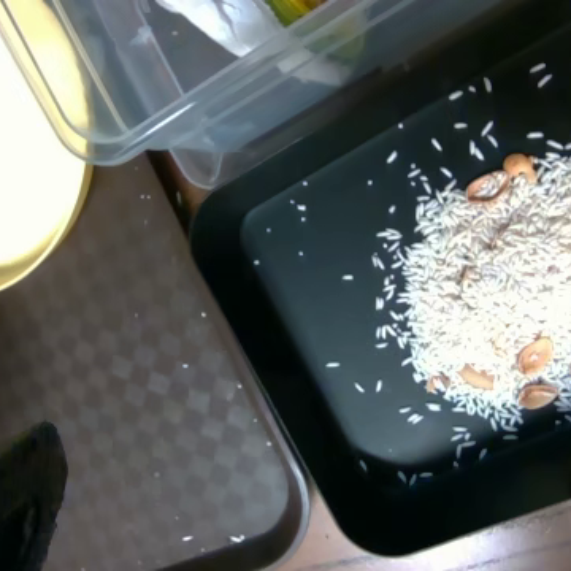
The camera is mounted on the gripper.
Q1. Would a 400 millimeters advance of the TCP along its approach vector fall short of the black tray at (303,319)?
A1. no

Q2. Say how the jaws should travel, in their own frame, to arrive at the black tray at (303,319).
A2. left 5 millimeters, down 57 millimeters, forward 163 millimeters

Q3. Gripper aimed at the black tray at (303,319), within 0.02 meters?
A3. no

